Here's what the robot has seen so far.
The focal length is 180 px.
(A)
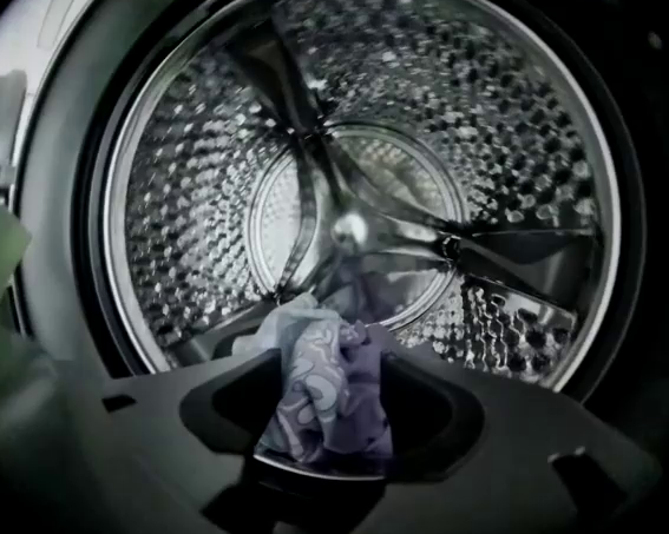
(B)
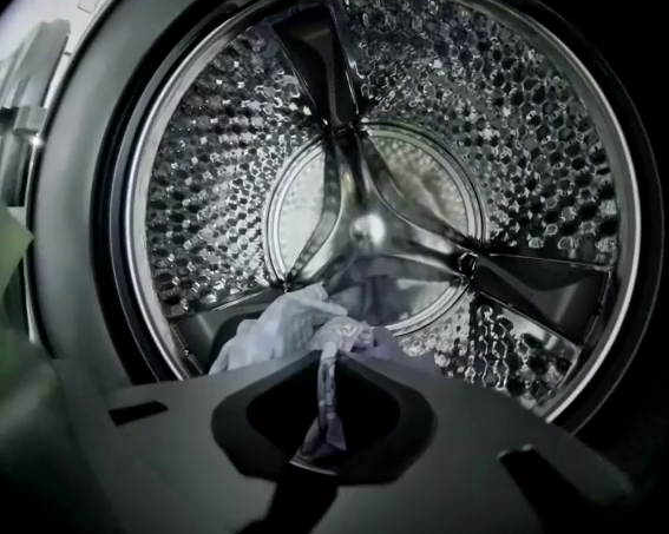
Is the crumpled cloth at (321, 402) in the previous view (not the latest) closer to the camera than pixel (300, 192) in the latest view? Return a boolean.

true

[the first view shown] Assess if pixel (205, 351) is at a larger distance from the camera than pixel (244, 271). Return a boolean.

false

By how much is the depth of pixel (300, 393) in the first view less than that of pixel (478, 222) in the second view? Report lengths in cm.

25.0

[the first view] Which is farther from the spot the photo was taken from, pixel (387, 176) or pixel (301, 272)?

pixel (301, 272)

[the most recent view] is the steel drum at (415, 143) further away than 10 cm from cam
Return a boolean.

true

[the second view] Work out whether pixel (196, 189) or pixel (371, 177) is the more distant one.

pixel (371, 177)

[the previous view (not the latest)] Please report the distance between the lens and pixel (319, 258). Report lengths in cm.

43.6

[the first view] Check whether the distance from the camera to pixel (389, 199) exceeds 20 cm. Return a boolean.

true

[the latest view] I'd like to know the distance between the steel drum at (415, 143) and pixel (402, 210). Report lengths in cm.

16.9

